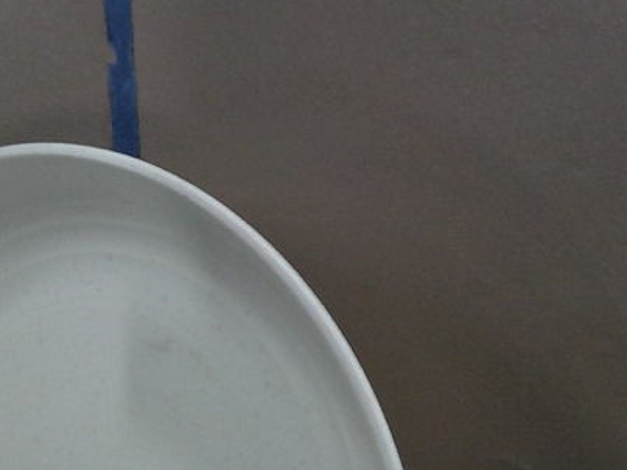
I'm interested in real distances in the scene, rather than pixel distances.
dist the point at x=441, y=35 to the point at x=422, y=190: 4.0 centimetres.
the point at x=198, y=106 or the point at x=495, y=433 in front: The point at x=495, y=433.
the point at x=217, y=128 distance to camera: 20.8 centimetres.
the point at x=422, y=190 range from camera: 18.5 centimetres.
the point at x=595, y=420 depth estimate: 16.9 centimetres.
